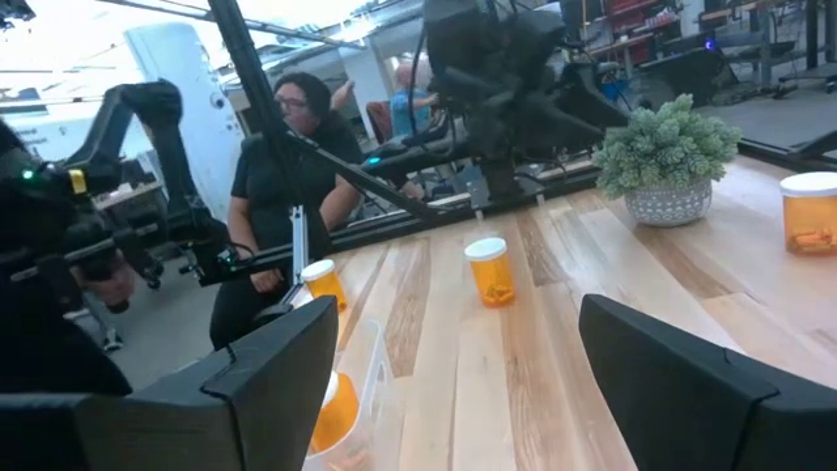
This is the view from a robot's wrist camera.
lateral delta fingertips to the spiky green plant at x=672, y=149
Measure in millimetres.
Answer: 260 millimeters right.
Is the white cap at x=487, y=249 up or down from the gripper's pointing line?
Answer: Down.
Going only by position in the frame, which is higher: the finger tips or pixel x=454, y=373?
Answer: The finger tips.
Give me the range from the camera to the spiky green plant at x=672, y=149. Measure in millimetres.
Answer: About 453 millimeters.
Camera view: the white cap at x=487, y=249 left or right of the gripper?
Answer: Right.
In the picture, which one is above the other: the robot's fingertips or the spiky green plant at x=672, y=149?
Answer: The spiky green plant at x=672, y=149.
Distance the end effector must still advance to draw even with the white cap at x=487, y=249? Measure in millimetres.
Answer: About 324 millimeters.
